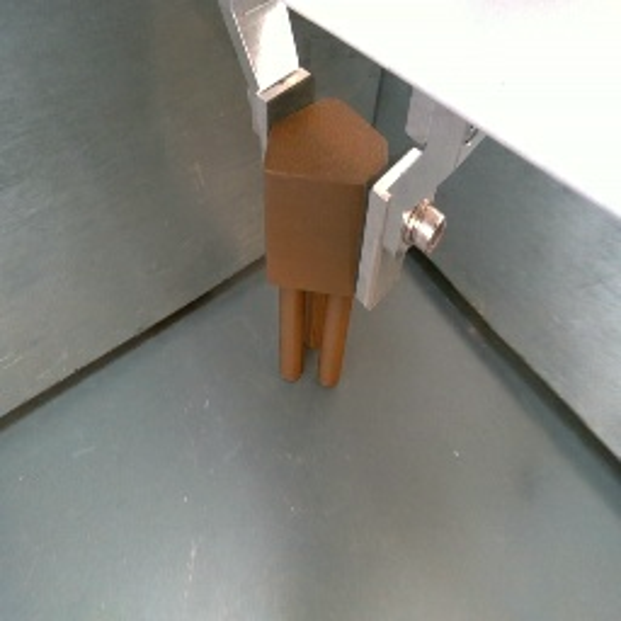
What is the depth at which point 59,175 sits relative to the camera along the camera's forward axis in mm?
179

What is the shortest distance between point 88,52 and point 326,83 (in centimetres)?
13.3

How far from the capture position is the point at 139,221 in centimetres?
19.7

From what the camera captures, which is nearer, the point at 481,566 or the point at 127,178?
the point at 481,566

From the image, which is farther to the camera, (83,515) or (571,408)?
(571,408)

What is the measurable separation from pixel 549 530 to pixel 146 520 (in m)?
0.180

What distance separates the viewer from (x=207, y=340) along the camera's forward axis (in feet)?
0.692

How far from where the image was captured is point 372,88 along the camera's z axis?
256 millimetres

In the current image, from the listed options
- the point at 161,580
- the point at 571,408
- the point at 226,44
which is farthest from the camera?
the point at 226,44

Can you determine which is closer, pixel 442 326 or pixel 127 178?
pixel 127 178

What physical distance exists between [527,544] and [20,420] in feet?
0.793

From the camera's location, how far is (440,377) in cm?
20.6

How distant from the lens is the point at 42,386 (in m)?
0.183

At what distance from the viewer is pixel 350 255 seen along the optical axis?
13.9 cm

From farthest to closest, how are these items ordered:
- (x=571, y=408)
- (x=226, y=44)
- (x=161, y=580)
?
(x=226, y=44), (x=571, y=408), (x=161, y=580)

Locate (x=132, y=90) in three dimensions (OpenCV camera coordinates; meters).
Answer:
(-0.086, -0.084, 0.191)

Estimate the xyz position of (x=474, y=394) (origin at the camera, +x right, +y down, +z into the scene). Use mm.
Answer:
(91, 32, 202)

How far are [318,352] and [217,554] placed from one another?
0.296 ft

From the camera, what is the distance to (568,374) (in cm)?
18.7

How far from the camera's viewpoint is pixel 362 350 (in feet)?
0.696

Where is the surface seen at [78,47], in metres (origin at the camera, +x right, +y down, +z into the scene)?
(-0.106, -0.095, 0.179)

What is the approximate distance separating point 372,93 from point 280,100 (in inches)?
5.58

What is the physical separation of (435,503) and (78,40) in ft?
0.766
